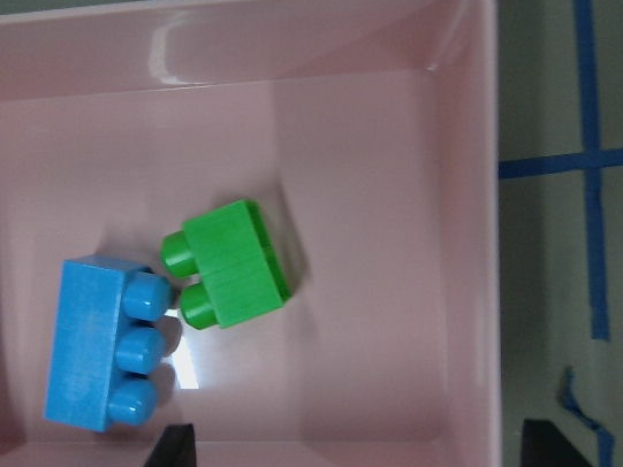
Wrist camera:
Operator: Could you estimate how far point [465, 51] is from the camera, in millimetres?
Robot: The camera is 237 mm from point [465, 51].
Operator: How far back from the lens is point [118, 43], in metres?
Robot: Point [118, 43] sits about 0.254 m away.
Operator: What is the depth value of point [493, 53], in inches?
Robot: The camera is 8.1 in from point [493, 53].
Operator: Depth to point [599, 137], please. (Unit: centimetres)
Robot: Roughly 29.8 cm.
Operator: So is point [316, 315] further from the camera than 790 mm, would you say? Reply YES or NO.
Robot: NO.
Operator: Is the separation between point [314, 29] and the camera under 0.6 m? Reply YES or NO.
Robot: YES.
